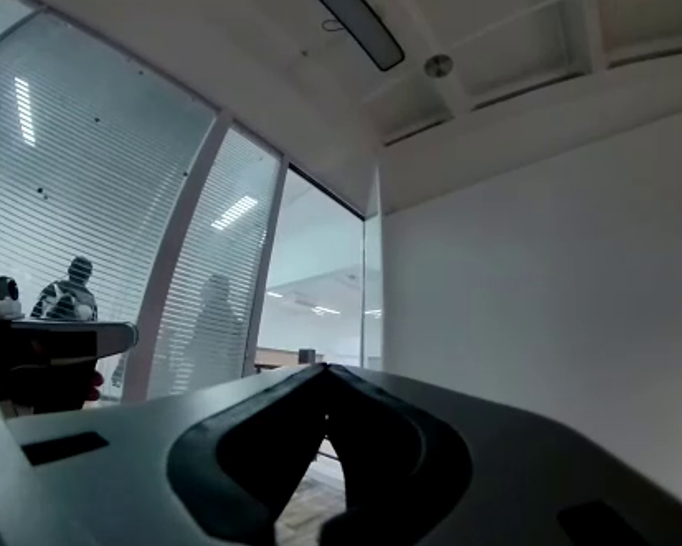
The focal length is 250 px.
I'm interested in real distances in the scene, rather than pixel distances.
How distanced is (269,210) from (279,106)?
83.0 cm

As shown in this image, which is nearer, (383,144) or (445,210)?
(445,210)

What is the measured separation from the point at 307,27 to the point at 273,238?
5.372 ft

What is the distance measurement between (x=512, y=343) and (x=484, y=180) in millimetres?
1238

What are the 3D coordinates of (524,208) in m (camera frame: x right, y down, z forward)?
(1.305, -0.422, 1.504)

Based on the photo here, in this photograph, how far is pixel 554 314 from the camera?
4.134 feet

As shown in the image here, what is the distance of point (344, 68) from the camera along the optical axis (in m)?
1.812

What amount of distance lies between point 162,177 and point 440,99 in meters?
2.683

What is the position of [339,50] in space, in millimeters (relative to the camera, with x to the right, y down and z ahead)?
(3, -1915, 1648)

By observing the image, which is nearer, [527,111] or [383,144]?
[527,111]

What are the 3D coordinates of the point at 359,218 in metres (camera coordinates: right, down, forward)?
(0.155, -0.457, 2.052)

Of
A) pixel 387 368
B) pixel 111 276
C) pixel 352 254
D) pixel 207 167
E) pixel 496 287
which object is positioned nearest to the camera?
pixel 111 276

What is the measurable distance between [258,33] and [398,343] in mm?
2623

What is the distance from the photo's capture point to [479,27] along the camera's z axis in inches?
53.11

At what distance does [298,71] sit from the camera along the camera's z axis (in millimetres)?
1612

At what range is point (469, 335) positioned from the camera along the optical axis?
5.183 feet

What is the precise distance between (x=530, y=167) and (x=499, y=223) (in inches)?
20.53

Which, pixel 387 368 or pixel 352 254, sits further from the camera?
pixel 352 254

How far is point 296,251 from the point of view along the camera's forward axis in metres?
3.317

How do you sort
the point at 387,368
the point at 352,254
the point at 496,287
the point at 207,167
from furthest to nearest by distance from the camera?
the point at 352,254, the point at 387,368, the point at 496,287, the point at 207,167

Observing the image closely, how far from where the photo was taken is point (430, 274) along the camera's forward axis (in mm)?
1879

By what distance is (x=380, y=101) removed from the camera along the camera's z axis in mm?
2276

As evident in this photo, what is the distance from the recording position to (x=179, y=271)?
88.0 centimetres
